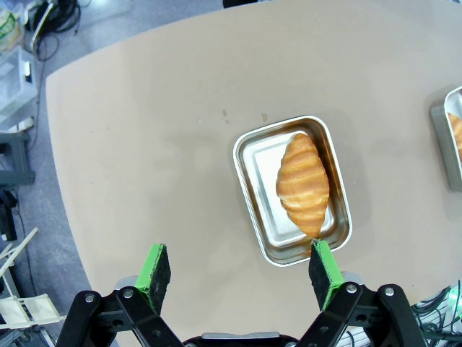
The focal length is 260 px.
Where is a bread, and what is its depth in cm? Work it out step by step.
Pixel: (302, 184)
Edge pixels: (302, 134), (302, 231)
Size in the image = 231 − 134 = 97 px
Actual size ≈ 13.5 cm
Distance = focal length × actual size ÷ size in the image = 260 × 13.5 ÷ 97 = 36.2 cm
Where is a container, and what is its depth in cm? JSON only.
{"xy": [258, 151], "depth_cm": 36.9}
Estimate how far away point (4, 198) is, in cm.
127.3
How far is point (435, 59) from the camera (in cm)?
33.8
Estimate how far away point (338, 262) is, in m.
0.380
